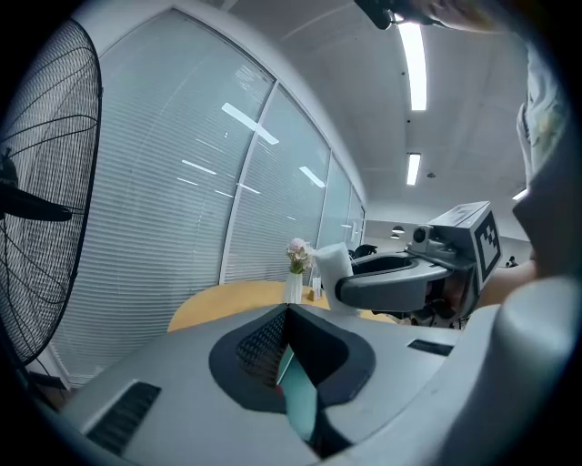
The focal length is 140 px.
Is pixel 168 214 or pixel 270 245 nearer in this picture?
pixel 168 214

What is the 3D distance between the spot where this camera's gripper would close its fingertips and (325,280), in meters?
0.028

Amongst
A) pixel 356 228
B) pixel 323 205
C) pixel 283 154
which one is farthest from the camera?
pixel 356 228

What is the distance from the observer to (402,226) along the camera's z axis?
12.931 ft

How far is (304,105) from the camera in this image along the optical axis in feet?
3.755

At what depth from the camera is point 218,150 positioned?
0.649 metres

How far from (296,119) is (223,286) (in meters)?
1.549

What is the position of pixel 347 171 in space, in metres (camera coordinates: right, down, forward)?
(1.086, -1.180, 2.407)

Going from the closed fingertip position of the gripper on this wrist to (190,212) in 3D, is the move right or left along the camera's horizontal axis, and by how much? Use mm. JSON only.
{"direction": "left", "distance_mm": 510}

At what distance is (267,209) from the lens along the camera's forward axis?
988 millimetres

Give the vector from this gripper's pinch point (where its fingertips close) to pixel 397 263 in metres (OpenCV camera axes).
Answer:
(0.120, -0.016, 0.029)

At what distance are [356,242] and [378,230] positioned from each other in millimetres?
1695

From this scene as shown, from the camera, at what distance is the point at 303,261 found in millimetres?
470

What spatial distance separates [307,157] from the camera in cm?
133.0

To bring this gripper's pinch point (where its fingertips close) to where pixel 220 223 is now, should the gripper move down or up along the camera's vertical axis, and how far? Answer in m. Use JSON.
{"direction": "up", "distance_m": 0.106}

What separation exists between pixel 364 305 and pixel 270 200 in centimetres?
97.6

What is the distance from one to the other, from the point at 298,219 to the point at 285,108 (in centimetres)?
105.7

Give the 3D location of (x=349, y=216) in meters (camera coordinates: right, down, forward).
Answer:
(1.226, -0.349, 2.749)

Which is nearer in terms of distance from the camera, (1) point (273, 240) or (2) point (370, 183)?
(1) point (273, 240)

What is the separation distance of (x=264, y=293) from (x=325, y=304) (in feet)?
1.191

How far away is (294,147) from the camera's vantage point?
3.752 feet

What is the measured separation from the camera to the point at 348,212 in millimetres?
2684

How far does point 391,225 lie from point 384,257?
5.077 m

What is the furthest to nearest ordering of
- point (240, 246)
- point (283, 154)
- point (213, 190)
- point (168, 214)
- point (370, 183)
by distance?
point (370, 183), point (283, 154), point (240, 246), point (213, 190), point (168, 214)

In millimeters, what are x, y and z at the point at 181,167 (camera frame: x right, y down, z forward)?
(-529, -312, 520)

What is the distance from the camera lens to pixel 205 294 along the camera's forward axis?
21.95 inches

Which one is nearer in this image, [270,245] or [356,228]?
[270,245]
